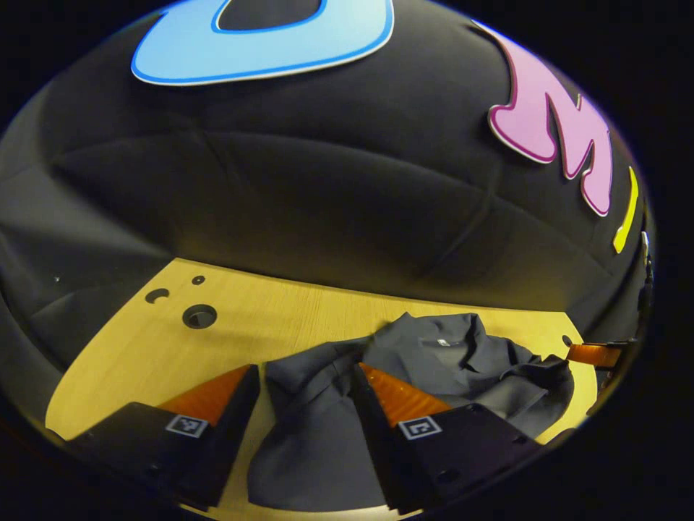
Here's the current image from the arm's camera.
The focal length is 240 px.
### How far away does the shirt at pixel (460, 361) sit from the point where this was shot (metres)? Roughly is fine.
0.28 m

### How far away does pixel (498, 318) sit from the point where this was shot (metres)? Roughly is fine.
0.38 m

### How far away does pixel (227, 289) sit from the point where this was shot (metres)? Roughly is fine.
0.34 m

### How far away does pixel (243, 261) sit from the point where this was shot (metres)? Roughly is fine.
0.34 m

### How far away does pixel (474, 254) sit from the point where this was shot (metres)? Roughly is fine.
0.29 m

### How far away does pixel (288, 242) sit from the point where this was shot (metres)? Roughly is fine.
0.30 m

